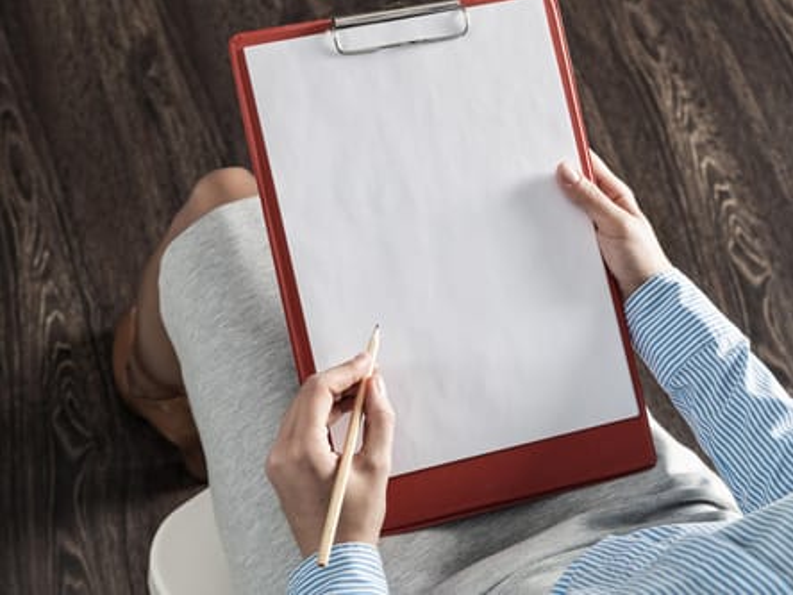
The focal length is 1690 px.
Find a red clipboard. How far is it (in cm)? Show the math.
Position in the image: (502, 463)
Opposite edges: (309, 24), (534, 495)
Apparent size = √((534 - 309)² + (495 - 24)²) = 522 px
Real size ≈ 36.3 cm
Depth = focal length · real size / apparent size = 1690 · 36.3 / 522 = 117.5 cm
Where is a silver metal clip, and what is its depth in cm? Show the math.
Position in the image: (399, 16)
Opposite edges: (333, 34), (467, 16)
Apparent size = √((467 - 333)² + (34 - 16)²) = 135 px
Real size ≈ 9.2 cm
Depth = focal length · real size / apparent size = 1690 · 9.2 / 135 = 115.2 cm
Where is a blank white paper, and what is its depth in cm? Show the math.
Position in the image: (445, 233)
Opposite edges: (327, 33), (534, 440)
Apparent size = √((534 - 327)² + (440 - 33)²) = 457 px
Real size ≈ 31.6 cm
Depth = focal length · real size / apparent size = 1690 · 31.6 / 457 = 116.9 cm
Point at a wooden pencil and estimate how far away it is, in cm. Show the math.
Position in the image: (347, 460)
Opposite edges: (320, 565), (379, 326)
Apparent size = √((379 - 320)² + (565 - 326)²) = 246 px
Real size ≈ 15.1 cm
Depth = focal length · real size / apparent size = 1690 · 15.1 / 246 = 103.7 cm
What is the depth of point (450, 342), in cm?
116.1
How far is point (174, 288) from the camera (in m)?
1.310
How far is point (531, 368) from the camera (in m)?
1.172
